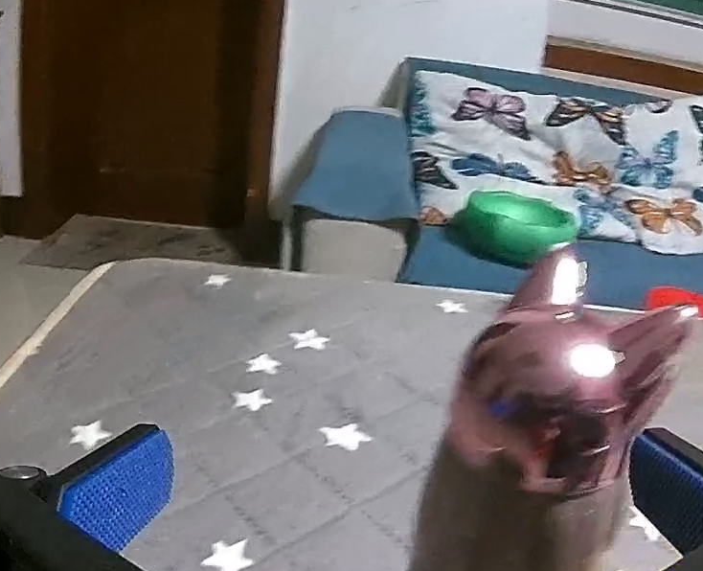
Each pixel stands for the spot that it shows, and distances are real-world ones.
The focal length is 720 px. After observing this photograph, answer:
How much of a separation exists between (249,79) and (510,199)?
1.108 m

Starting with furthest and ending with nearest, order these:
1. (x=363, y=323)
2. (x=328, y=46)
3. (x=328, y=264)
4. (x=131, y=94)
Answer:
(x=131, y=94)
(x=328, y=46)
(x=328, y=264)
(x=363, y=323)

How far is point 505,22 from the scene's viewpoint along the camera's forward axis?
2.048 meters

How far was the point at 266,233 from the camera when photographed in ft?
7.583

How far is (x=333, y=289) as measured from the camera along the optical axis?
0.633 m

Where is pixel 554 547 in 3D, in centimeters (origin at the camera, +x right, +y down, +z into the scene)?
(5.2, 6.9, 17.3)

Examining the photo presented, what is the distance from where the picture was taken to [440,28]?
2.065 meters

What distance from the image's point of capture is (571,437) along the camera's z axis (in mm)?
158

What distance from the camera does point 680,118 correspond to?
191.3cm

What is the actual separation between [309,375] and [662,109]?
1794 mm

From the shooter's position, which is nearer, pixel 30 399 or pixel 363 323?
pixel 30 399

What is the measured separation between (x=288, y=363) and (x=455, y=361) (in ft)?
0.413

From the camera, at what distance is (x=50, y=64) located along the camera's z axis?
2.190m

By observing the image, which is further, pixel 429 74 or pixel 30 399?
pixel 429 74

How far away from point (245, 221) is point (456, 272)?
1045 mm

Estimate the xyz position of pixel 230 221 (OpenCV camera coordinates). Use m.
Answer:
(-0.441, -0.229, 2.569)

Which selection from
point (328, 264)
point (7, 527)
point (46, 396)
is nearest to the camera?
point (7, 527)

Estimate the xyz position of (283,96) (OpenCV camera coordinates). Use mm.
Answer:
(-215, -586, 2170)

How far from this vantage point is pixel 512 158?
1.871 metres

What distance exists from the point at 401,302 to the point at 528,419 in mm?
461

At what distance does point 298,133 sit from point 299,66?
0.213 m

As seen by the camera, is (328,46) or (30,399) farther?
(328,46)

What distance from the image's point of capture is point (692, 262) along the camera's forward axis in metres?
1.780
